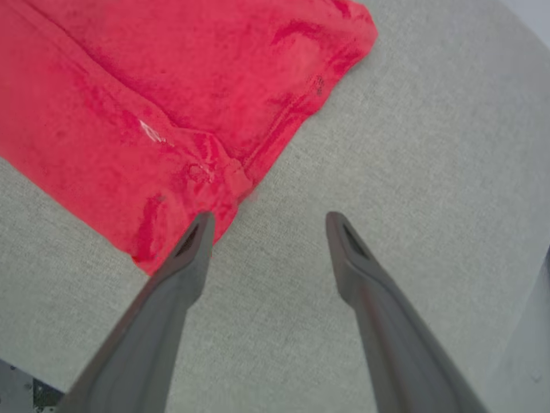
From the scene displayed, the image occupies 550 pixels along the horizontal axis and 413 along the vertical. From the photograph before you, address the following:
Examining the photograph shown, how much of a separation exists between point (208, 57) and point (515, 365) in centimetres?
104.5

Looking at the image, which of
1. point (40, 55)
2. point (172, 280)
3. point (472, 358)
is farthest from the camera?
point (472, 358)

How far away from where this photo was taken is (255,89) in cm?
19.2

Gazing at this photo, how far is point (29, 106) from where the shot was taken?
16.2 cm

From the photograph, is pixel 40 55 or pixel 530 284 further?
pixel 530 284

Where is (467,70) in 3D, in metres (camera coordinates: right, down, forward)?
(0.171, -0.121, 0.250)

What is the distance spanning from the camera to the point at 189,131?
0.590 ft

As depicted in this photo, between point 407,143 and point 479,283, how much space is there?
0.146 metres

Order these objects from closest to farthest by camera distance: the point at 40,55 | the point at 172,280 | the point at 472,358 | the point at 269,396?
the point at 172,280, the point at 40,55, the point at 269,396, the point at 472,358

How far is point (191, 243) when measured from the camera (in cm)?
9.0

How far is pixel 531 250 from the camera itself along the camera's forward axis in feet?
0.919

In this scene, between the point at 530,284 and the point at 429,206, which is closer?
the point at 429,206

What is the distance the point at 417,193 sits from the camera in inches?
9.15

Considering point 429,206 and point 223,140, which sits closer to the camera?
point 223,140

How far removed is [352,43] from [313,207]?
118 millimetres

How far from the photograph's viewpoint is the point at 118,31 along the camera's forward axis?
0.571 feet

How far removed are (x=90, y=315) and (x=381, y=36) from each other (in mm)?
299

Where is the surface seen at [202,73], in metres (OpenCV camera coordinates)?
(-0.049, -0.089, 0.185)

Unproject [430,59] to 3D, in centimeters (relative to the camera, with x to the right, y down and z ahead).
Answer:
(13.1, -12.4, 23.8)

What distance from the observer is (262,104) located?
0.192 meters

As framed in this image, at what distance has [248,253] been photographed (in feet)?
0.655

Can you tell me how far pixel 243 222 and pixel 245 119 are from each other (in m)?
0.071

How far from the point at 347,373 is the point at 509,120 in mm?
271
